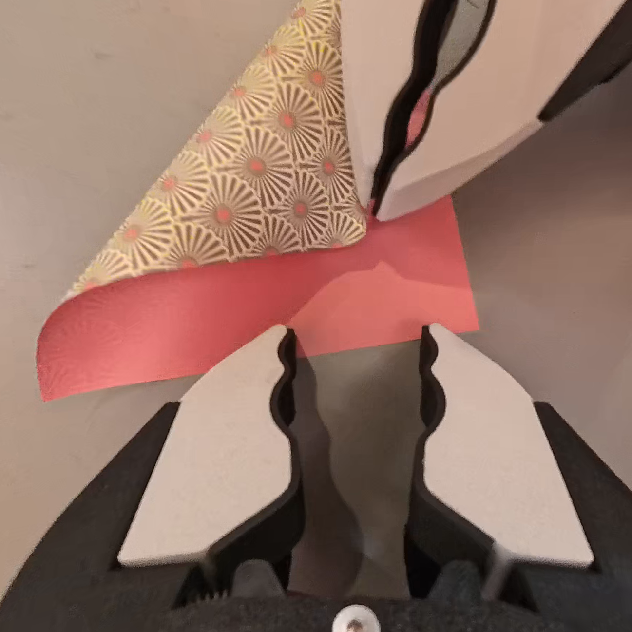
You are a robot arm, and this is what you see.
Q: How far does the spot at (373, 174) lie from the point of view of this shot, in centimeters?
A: 12.7
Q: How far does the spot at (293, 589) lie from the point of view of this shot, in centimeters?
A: 12.5
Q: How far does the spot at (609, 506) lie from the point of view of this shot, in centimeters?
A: 5.9
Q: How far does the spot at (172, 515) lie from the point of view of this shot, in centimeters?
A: 6.7
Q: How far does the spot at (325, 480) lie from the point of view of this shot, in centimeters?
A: 13.4
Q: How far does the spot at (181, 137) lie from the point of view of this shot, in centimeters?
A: 17.9
